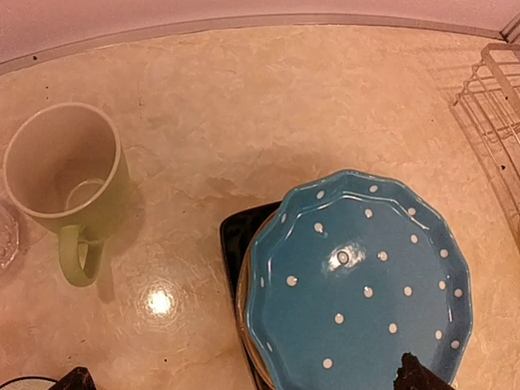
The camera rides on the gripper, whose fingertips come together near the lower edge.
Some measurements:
Where does the pale green ceramic mug near <70, 187> sit laterally compared with the fingertips?
A: left 149 millimetres
B: right 149 millimetres
A
Is the blue white-dotted scalloped plate near <354, 298> leftward or rightward of the gripper?
A: left
B: right
B
Would moving the gripper 400 millimetres in its pointing direction leave it still before the pale green ceramic mug near <70, 187>?
A: No
B: Yes
A
how far ahead along the gripper direction is the blue white-dotted scalloped plate near <354, 298>
A: 242 millimetres
B: 840 millimetres
C: 130 millimetres
D: 451 millimetres
C
